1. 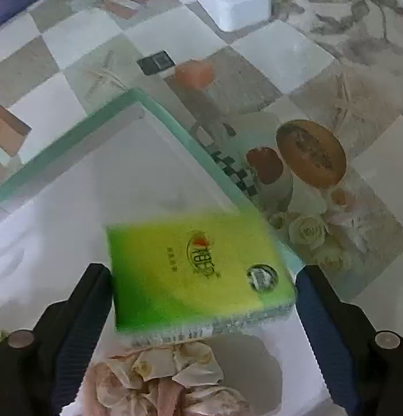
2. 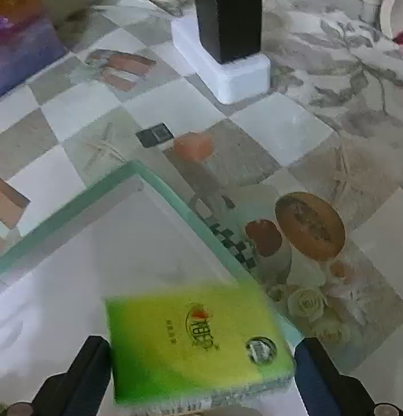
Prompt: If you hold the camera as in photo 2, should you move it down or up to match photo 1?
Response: down

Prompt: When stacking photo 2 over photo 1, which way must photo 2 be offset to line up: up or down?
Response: up

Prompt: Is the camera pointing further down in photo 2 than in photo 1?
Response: no

